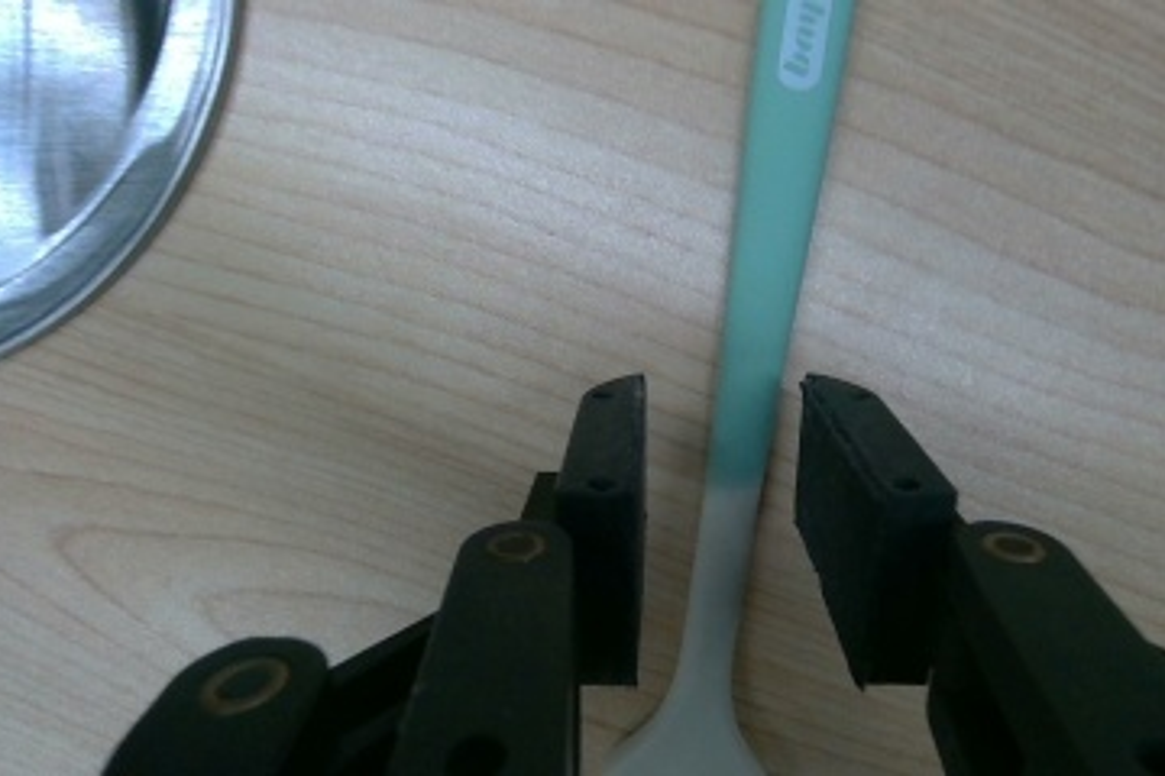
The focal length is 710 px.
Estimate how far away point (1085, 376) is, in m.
0.121
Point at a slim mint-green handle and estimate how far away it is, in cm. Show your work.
Location: (800, 50)
Edges: (737, 234), (807, 246)
Size in the image = sqrt((807 - 737)**2 + (246 - 234)**2) = 71 px
True size ~ 1.2 cm
Depth = focal length * true size / size in the image = 710 * 1.2 / 71 = 12.0 cm
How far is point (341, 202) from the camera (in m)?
0.121
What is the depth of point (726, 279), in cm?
12.1
